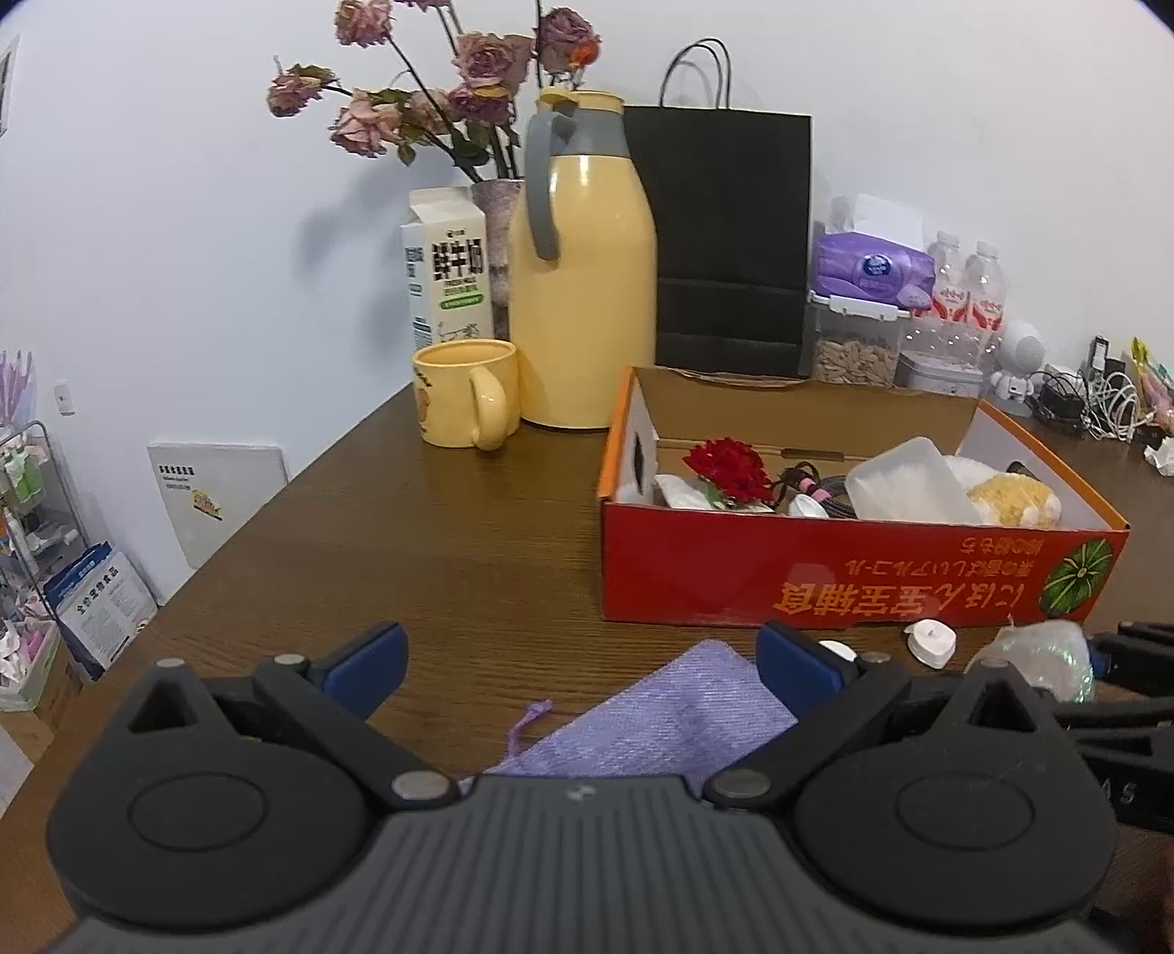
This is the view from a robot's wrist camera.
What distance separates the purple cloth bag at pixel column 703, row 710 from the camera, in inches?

about 8.5 inches

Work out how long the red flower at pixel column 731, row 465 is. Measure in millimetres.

about 58 millimetres

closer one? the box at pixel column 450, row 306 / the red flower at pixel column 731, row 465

the red flower

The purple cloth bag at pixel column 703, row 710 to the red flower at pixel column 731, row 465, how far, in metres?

about 0.168 metres

